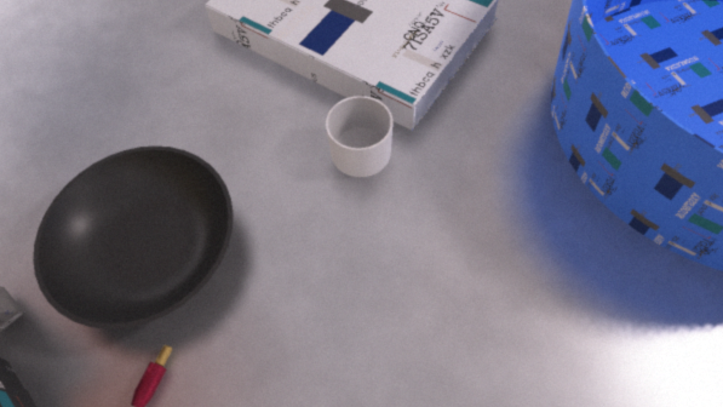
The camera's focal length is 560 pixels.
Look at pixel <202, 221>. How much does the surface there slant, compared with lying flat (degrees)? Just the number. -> 32
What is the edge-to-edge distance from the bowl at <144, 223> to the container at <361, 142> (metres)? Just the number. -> 0.069
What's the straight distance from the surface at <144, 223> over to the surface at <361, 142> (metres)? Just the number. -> 0.150
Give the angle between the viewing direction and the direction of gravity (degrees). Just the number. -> 28
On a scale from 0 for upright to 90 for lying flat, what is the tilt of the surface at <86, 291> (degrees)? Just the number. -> 48
